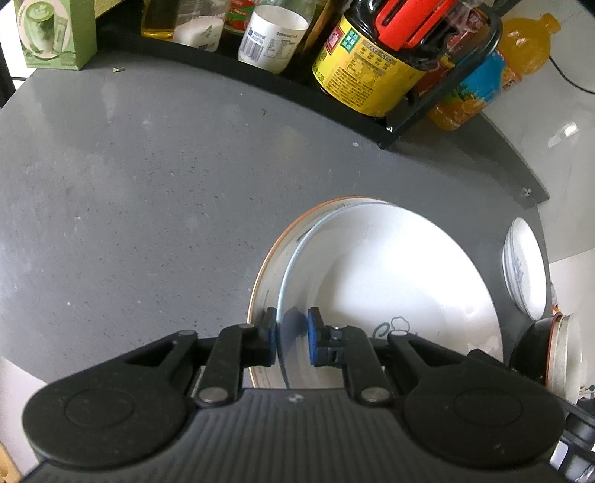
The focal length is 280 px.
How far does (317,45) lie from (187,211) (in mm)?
210

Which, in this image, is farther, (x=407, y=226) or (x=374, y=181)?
(x=374, y=181)

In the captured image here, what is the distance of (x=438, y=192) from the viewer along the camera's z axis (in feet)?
1.009

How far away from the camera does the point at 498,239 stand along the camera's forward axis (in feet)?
1.149

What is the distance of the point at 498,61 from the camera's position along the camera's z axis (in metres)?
0.227

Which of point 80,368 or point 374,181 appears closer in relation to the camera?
point 80,368

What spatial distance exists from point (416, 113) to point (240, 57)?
0.591 feet

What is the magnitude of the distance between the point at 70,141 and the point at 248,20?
0.198 metres

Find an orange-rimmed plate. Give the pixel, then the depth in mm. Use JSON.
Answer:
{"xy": [268, 268], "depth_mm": 158}

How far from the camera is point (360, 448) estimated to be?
0.043 meters

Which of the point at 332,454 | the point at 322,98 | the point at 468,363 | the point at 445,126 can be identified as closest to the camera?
the point at 332,454

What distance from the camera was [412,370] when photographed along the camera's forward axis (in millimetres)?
69

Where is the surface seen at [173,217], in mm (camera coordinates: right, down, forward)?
(-82, -21, 177)

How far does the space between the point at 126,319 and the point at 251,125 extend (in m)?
0.182

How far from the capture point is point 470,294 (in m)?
0.203

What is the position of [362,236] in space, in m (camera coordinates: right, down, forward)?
(0.049, -0.008, 0.196)

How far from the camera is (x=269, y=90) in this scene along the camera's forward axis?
243 mm

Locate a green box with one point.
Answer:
[55, 33]

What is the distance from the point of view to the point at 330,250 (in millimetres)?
184

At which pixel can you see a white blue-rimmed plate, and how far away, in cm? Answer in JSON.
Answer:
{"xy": [391, 268], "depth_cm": 20.8}
